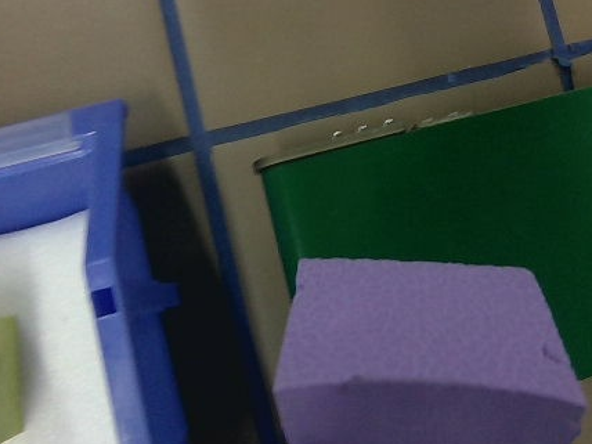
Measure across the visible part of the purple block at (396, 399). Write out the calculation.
True size ≈ 5.8 cm
Opposite edges: (277, 399), (585, 399)
Size in the image = 585 − 277 = 308 px
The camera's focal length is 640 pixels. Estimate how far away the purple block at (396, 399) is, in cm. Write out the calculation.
Distance = focal length × true size ÷ size in the image = 640 × 5.8 ÷ 308 = 12.1 cm
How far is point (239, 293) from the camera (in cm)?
38.4
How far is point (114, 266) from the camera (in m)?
0.247
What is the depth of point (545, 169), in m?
0.340
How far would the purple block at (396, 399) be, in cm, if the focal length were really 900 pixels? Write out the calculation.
Distance = focal length × true size ÷ size in the image = 900 × 5.8 ÷ 308 = 16.9 cm
